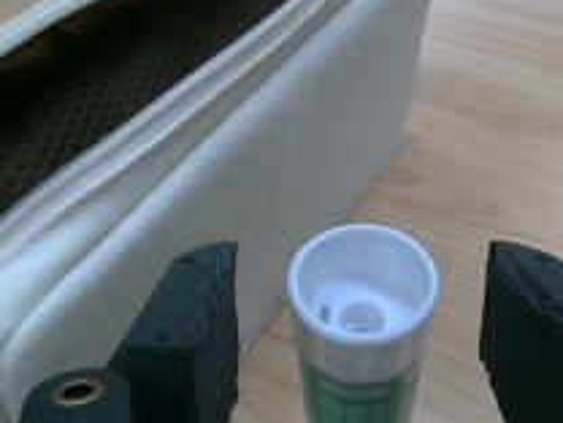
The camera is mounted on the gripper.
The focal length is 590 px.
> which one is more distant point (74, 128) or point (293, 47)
Point (74, 128)
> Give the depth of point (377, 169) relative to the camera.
250 millimeters
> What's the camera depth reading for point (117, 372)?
70 millimeters
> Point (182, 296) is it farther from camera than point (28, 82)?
No
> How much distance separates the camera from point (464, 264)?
218 millimeters
